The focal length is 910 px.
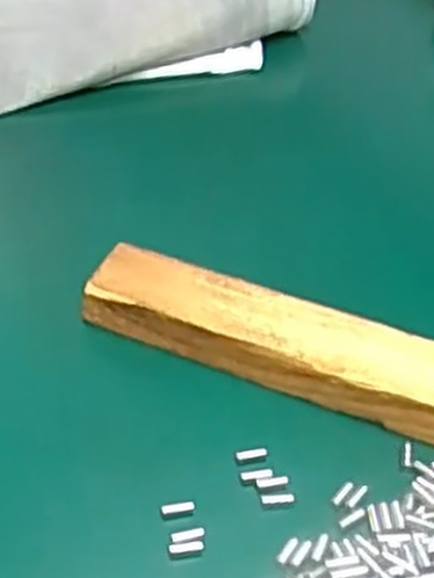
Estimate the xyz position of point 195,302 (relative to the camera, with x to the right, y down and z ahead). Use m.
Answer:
(-0.010, 0.007, 0.431)

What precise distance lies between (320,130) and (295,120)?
23 mm

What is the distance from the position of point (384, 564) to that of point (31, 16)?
469 mm

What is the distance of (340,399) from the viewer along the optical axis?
1.322 feet

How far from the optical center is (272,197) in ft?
2.534

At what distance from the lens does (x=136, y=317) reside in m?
0.430

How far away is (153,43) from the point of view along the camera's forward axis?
0.623 m

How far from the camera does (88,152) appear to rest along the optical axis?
628 millimetres

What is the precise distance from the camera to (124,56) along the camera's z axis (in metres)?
0.619

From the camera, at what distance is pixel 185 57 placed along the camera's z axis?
0.636 m

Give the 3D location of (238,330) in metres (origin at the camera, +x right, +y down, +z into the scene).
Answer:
(0.009, 0.019, 0.415)

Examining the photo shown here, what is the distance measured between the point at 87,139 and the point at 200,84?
8.8cm

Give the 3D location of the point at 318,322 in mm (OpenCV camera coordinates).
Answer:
(46, 16, 423)

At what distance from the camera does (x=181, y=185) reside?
732 millimetres

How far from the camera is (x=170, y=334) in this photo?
42.8 centimetres
